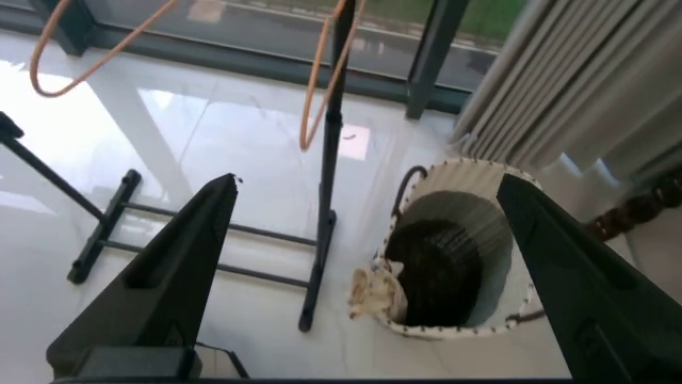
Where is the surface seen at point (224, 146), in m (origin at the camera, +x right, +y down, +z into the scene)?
(-0.465, -0.185, 1.372)

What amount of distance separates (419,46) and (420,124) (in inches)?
12.66

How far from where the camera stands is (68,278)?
105.2cm

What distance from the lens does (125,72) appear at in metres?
1.489

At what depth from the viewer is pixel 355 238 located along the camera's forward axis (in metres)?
1.255

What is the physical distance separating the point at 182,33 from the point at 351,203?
1055 mm

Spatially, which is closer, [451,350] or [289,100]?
[451,350]

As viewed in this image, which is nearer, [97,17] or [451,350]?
[451,350]

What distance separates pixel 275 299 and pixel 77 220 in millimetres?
746

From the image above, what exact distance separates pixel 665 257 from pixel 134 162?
193.2cm

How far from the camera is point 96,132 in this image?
134.3cm

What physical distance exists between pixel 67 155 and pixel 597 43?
1.816 metres

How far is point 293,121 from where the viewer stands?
1453 millimetres

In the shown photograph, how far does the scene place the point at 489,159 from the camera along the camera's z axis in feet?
4.703

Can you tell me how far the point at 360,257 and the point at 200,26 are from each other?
1172 millimetres

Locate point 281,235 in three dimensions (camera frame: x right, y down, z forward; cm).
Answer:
(-20.4, 14.6, 119.5)

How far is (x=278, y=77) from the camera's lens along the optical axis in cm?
152.9

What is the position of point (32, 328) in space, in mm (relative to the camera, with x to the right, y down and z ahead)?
(-922, 403, 1008)

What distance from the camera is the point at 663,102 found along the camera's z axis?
1131mm

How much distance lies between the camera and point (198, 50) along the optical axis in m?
1.516

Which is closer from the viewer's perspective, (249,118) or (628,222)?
(628,222)
